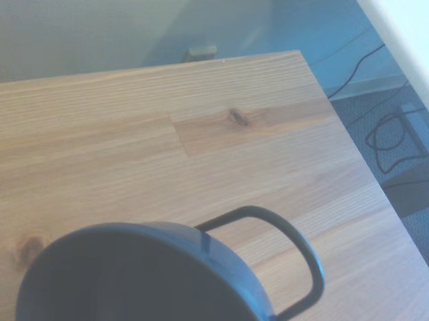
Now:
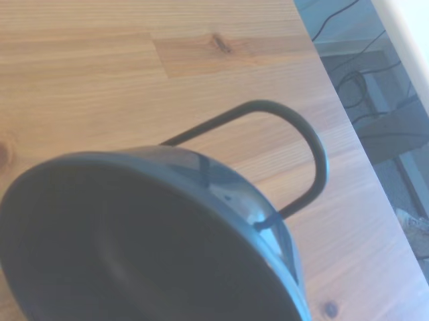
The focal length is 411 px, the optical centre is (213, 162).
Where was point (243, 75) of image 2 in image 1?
[262, 145]
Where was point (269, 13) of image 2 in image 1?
[286, 81]
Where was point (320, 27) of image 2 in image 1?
[353, 68]
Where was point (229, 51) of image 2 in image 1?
[246, 123]
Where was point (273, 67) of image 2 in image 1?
[291, 134]
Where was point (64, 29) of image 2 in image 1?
[90, 124]
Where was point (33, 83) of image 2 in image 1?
[62, 178]
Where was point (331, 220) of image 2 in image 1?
[362, 288]
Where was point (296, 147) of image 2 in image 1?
[320, 213]
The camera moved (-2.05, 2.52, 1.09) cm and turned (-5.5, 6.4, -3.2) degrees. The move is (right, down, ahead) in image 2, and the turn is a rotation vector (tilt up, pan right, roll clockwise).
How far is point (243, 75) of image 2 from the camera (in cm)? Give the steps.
Match in image 1: (262, 145)
Lens distortion: small
Without the rotation = (262, 145) rotated by (5.5, -6.4, 3.2) degrees = (218, 107)
Disparity in y = 107 - 75 = 32 px
Pixels from centre = 107 - 162 = -55 px
Depth = (focal length · move down - pixels from centre · move ahead) / disparity = (411 · 2.52 - (-55) · 1.09) / 32 = (1035.72 - (-59.95)) / 32 = 1095.67 / 32 = 34.2 cm
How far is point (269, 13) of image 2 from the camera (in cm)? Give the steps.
Match in image 1: (286, 81)
Lens distortion: small
Without the rotation = (286, 81) rotated by (5.5, -6.4, 3.2) degrees = (246, 44)
Disparity in y = 44 - 13 = 31 px
Pixels from centre = 44 - 162 = -118 px
Depth = (focal length · move down - pixels from centre · move ahead) / disparity = (411 · 2.52 - (-118) · 1.09) / 31 = (1035.72 - (-128.62)) / 31 = 1164.34 / 31 = 37.6 cm
